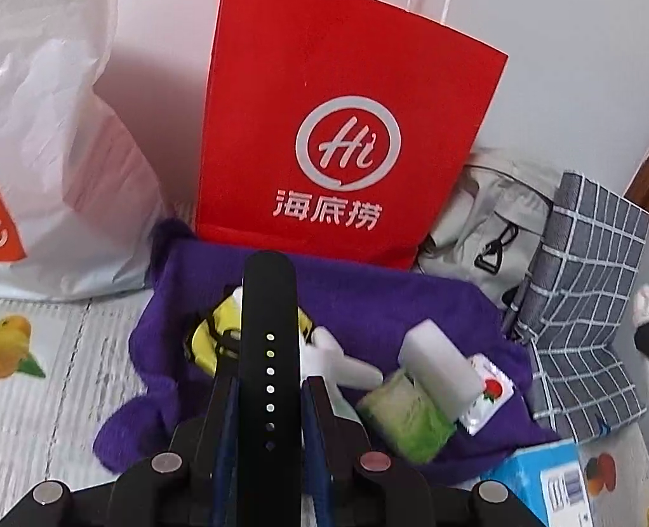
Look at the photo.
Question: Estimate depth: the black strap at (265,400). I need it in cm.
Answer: Around 12 centimetres.

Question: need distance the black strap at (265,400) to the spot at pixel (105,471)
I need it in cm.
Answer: Around 19 centimetres.

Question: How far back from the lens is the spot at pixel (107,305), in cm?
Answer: Around 30 centimetres.

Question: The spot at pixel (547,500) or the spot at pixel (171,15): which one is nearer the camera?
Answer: The spot at pixel (547,500).

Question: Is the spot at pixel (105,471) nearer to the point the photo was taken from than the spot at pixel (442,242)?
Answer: Yes.

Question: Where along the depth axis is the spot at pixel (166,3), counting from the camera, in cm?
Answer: Around 28 centimetres.

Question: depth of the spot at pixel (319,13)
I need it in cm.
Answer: Around 23 centimetres.

